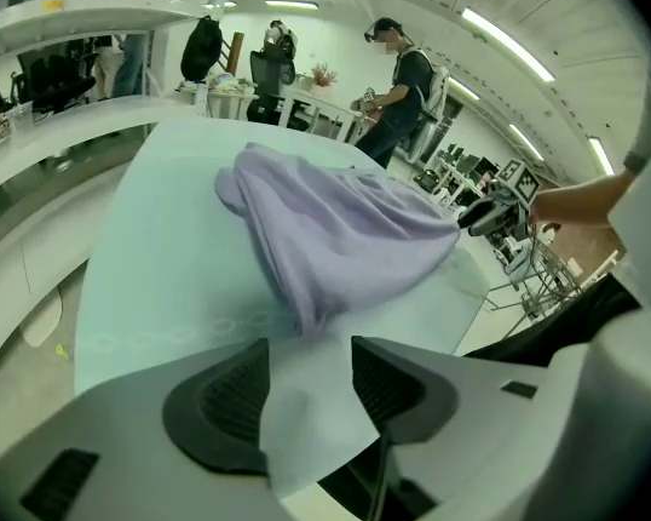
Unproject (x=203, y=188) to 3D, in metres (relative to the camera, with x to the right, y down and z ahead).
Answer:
(-0.138, -0.083, 0.172)

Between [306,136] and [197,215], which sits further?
[306,136]

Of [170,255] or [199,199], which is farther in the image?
[199,199]

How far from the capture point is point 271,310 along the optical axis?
0.12m

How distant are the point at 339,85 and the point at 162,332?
447.2cm

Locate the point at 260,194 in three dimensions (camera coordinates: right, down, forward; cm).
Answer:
(-6.3, -6.5, 16.5)

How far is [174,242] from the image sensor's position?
0.12 m

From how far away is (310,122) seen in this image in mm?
1785

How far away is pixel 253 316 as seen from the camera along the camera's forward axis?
0.12 metres

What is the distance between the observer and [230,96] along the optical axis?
642mm

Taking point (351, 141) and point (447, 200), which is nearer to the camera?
point (351, 141)

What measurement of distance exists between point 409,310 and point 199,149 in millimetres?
374

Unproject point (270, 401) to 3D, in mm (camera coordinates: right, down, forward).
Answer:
(-29, 81, 86)

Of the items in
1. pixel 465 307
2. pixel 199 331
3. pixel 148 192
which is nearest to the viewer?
pixel 199 331

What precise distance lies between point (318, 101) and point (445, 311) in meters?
1.50

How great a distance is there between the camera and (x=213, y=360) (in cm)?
6.2

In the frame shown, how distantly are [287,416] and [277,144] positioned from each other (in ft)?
1.42

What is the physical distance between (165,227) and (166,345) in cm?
10.2

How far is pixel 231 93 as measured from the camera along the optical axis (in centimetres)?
64.4

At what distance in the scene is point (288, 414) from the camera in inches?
3.36

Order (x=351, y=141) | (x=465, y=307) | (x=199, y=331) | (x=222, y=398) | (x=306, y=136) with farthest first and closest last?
1. (x=351, y=141)
2. (x=306, y=136)
3. (x=465, y=307)
4. (x=199, y=331)
5. (x=222, y=398)

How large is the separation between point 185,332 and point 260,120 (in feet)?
6.15

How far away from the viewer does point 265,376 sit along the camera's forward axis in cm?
8.6
